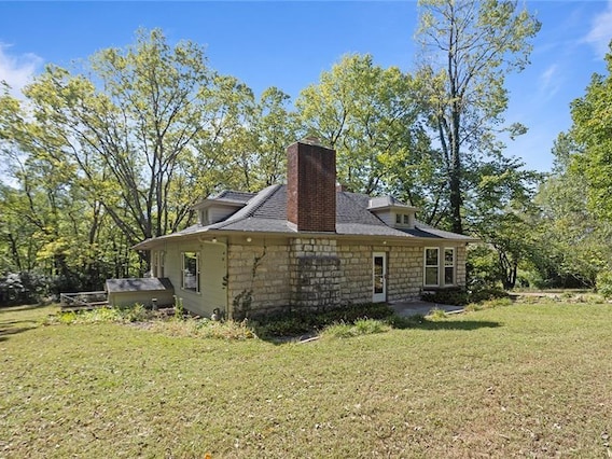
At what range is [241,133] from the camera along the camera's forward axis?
22.7m

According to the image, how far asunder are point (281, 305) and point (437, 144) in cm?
1934

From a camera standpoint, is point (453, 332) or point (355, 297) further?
point (355, 297)

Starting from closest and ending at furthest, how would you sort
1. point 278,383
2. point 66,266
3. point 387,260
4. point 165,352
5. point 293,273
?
point 278,383 < point 165,352 < point 293,273 < point 387,260 < point 66,266

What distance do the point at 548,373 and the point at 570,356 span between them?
1.36 m

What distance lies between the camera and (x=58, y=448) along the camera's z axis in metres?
3.72

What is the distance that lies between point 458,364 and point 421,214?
1887 cm

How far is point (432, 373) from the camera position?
215 inches

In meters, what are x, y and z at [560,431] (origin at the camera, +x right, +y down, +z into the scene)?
(2.88, 2.28, 3.70)

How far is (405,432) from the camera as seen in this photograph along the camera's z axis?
3.79 meters

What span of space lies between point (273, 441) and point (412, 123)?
2410cm

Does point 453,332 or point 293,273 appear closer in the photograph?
point 453,332

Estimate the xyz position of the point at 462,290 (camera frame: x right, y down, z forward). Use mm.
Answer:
(7203, 2787, 15210)

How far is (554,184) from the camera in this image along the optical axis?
30660mm

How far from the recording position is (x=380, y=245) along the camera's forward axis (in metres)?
13.1

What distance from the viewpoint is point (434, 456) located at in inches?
133

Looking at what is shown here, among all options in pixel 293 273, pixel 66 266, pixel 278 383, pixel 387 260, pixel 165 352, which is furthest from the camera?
pixel 66 266

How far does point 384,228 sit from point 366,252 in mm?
1583

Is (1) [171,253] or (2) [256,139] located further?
(2) [256,139]

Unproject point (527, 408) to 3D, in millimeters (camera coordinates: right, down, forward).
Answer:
(2823, 2282, 4192)

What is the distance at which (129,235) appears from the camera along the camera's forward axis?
22.0m

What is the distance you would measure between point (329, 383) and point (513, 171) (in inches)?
843

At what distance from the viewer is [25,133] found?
18447 mm
